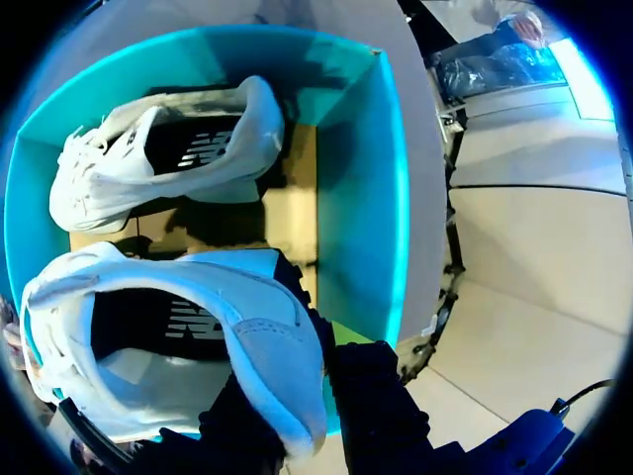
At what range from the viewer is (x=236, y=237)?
0.211 metres

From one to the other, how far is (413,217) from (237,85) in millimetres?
281

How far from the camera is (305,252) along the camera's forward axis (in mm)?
237

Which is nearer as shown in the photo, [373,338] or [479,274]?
[373,338]

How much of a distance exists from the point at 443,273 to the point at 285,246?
1615 mm

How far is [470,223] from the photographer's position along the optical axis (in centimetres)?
110.8

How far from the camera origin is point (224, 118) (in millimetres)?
150

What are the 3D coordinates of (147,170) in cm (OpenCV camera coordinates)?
(-10.3, -4.4, 9.3)

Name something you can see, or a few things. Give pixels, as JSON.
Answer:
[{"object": "held sneaker", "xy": [169, 337]}]

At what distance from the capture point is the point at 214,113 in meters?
0.135

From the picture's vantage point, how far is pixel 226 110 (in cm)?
13.3

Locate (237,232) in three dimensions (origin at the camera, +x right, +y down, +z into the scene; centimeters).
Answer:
(-8.1, -1.1, 21.1)

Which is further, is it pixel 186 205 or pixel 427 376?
pixel 427 376

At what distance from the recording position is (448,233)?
1366 millimetres

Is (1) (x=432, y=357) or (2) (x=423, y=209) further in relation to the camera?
(1) (x=432, y=357)

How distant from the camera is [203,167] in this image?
109 millimetres

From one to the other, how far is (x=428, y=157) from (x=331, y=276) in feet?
0.838

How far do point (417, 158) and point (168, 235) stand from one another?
1.156 ft
